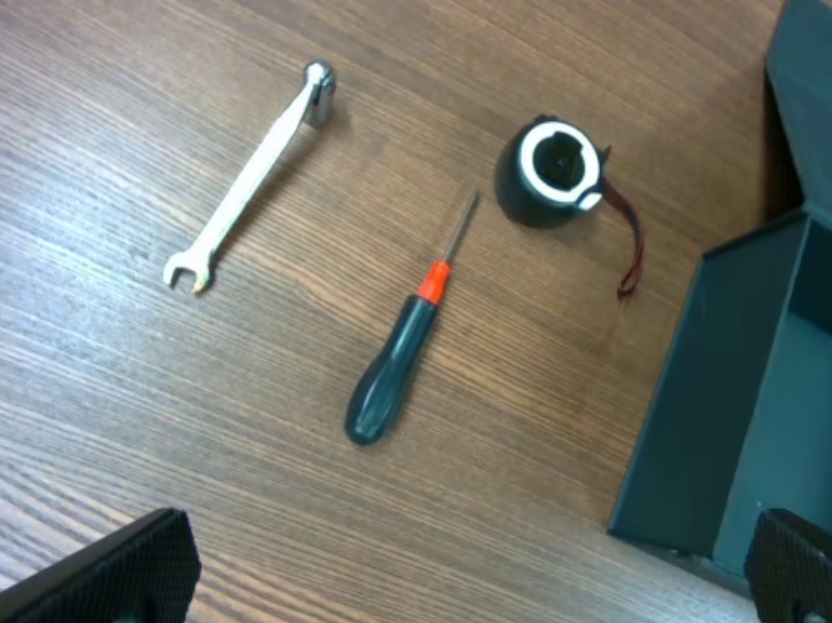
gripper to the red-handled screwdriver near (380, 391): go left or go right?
left

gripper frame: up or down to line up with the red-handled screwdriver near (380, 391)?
down

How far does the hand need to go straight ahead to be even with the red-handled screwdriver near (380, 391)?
roughly 0.166 meters

